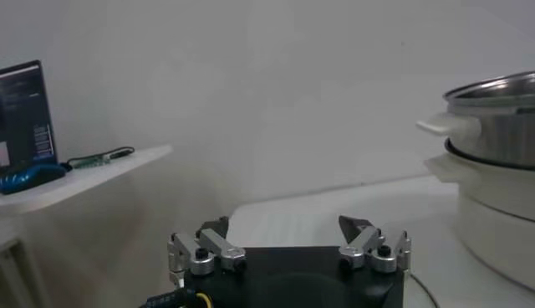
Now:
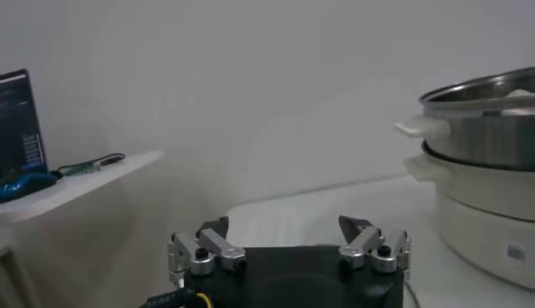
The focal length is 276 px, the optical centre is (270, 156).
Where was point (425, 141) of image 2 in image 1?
[449, 140]
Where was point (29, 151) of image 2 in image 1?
[40, 143]
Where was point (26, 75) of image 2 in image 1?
[39, 66]
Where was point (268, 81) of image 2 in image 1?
[281, 77]
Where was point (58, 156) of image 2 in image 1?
[67, 149]
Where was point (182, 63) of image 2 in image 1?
[194, 57]
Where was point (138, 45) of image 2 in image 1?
[150, 38]
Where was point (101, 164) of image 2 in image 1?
[111, 157]
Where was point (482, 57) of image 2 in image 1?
[506, 55]
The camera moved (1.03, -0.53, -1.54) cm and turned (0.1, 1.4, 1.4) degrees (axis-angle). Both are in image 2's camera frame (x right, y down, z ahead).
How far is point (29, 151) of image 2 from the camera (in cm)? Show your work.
In image 1: (40, 143)
Lens distortion: small
Corrected for the turn = (40, 143) rotated by (-0.1, -1.4, -1.4) degrees = (28, 149)
Disparity in y = 149 - 151 = -2 px, too small to triangulate
Depth: about 63.1 cm
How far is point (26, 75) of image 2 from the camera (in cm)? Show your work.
In image 1: (39, 66)
Lens distortion: small
Corrected for the turn = (39, 66) rotated by (-0.1, -1.4, -1.4) degrees = (25, 70)
Disparity in y = 70 - 75 = -5 px, too small to triangulate
Depth: about 62.8 cm
